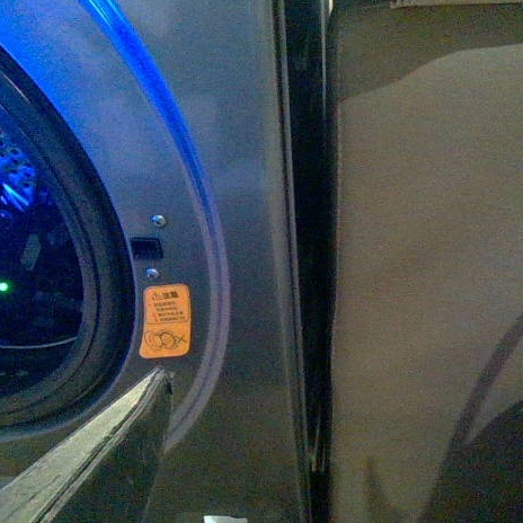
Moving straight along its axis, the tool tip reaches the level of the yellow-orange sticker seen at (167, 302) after 6.7 inches.
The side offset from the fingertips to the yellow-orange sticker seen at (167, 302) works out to 4.0 inches left.
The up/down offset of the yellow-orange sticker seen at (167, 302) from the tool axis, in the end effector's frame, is 3.8 inches down.
